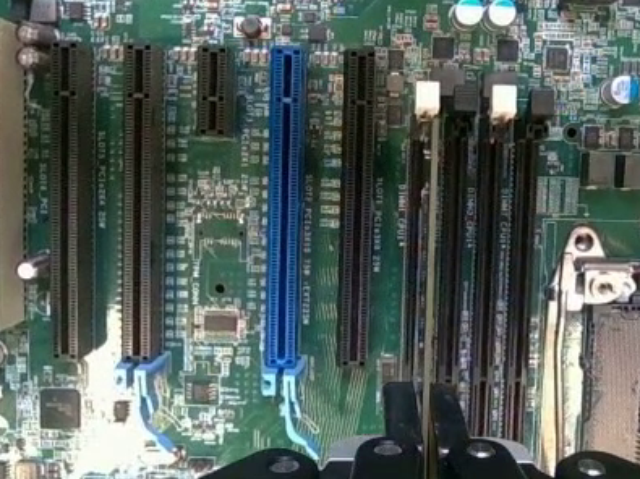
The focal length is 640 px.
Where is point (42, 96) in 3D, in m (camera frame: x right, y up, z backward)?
(-0.080, 0.042, -0.189)

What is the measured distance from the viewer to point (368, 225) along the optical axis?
0.602 feet

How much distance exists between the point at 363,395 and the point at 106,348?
78mm

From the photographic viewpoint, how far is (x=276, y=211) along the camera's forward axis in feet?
0.592

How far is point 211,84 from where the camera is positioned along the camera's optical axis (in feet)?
0.576

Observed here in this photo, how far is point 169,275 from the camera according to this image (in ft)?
0.635

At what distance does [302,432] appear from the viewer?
18.1cm

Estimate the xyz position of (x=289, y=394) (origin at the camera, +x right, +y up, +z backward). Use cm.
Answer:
(-0.8, -4.3, -18.0)

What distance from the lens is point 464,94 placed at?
16.5 centimetres

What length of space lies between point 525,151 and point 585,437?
8.8 centimetres

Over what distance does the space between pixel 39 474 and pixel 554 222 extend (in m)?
0.171

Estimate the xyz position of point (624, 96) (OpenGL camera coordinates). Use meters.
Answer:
(0.086, 0.040, -0.171)

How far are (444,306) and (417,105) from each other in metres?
0.060

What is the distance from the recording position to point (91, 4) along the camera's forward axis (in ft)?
0.608

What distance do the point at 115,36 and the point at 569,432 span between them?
178 millimetres

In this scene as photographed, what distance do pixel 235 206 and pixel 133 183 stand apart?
0.029 m

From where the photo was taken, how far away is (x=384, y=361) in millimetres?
191

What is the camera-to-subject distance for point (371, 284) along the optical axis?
7.46 inches
